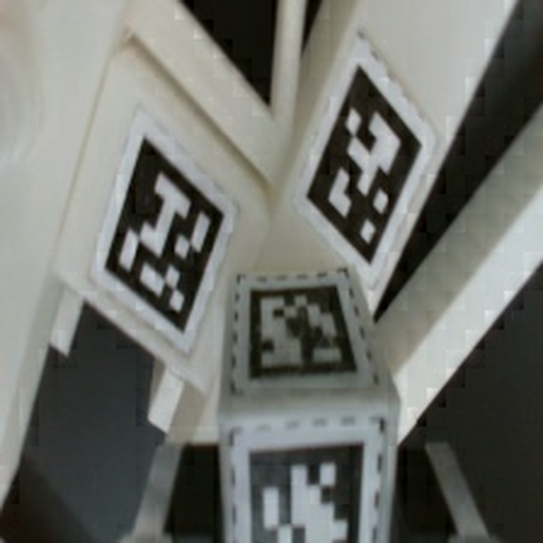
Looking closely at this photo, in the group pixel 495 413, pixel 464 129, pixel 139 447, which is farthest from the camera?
pixel 495 413

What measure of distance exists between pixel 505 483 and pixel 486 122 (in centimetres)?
14.0

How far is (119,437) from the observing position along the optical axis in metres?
0.21

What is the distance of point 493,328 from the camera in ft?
0.73

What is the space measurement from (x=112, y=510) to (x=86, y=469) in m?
0.02

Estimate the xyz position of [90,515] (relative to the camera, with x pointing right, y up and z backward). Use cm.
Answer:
(-10.6, -8.0, -22.0)

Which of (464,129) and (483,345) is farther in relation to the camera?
(483,345)

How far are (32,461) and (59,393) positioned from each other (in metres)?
0.03

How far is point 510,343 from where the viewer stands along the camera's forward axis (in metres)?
0.23

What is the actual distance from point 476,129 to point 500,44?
0.080ft

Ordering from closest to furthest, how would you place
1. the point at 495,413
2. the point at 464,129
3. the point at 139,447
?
the point at 464,129
the point at 139,447
the point at 495,413

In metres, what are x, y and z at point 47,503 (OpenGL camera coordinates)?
(-0.127, -0.074, -0.214)

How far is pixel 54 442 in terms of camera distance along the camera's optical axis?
8.14 inches

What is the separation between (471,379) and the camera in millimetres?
227

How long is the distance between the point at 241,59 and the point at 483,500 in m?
0.22

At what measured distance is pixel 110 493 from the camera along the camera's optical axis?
0.716 ft

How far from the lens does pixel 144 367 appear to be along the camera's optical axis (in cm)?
20.4

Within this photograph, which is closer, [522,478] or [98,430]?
[98,430]

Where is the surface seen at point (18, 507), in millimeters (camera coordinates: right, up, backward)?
(-142, -75, -212)

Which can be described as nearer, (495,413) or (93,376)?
(93,376)

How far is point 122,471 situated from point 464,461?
0.675 feet

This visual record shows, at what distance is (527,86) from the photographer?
0.19 m

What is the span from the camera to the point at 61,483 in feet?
0.70
